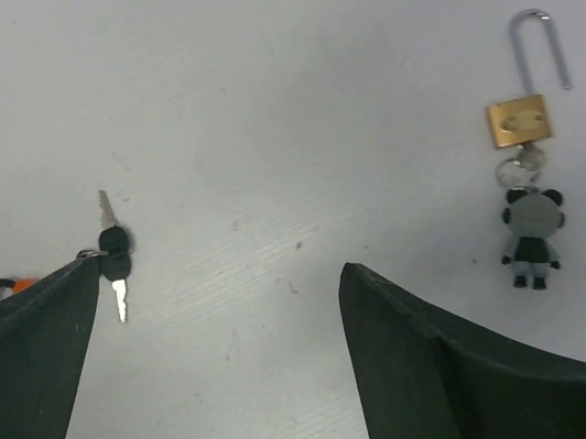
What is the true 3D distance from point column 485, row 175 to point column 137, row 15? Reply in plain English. Looks like 27.0 cm.
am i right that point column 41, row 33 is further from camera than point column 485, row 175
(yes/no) yes
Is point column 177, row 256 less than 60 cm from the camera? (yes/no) yes
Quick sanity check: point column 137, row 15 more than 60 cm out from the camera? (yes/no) no
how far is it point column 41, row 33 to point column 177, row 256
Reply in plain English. 21.8 cm
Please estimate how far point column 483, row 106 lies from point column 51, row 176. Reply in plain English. roughly 31.0 cm
